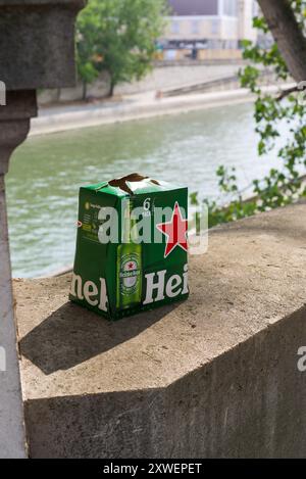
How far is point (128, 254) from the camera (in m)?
1.804
